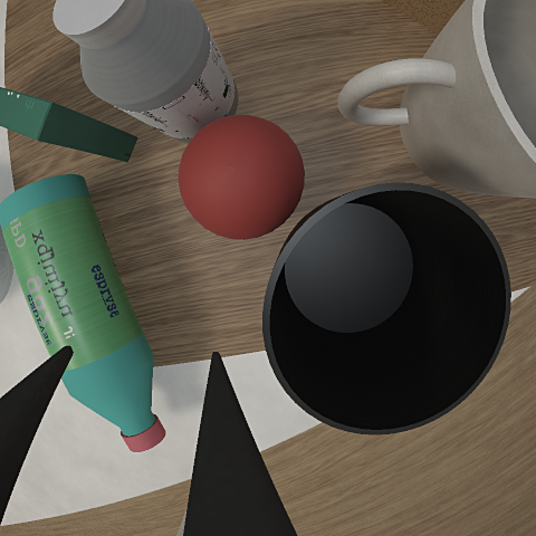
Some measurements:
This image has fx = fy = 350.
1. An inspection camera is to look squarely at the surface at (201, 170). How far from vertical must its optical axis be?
approx. 24 degrees
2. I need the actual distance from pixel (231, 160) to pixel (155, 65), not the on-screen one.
approx. 0.05 meters
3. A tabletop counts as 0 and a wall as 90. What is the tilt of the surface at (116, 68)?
approx. 59 degrees
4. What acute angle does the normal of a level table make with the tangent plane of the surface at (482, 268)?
approx. 0 degrees
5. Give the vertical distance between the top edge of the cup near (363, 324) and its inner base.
approx. 0.10 meters
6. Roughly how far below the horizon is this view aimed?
approx. 80 degrees
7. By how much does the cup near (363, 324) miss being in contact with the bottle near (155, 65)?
approx. 0.07 meters
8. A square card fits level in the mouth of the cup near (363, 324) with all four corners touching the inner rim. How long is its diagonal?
approx. 0.09 meters
